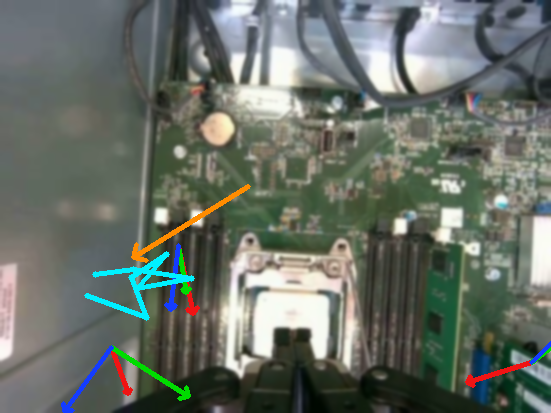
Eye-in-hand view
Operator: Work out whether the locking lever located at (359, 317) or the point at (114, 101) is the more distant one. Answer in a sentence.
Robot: I'd go with the locking lever located at (359, 317).
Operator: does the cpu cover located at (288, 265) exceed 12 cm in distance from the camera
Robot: Yes
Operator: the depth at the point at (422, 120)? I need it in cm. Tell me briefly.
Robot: Roughly 20.8 cm.
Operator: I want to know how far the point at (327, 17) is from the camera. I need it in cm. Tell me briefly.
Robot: Roughly 14.8 cm from the viewpoint.
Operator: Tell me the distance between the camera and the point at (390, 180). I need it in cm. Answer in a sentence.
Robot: The point at (390, 180) sits about 20.8 cm away.
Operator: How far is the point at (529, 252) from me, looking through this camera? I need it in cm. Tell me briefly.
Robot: Approximately 19.6 cm.
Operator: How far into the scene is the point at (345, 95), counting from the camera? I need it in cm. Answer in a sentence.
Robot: That's 20.9 cm.
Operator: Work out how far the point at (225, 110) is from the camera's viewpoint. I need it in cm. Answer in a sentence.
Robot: I'd say 21.1 cm.
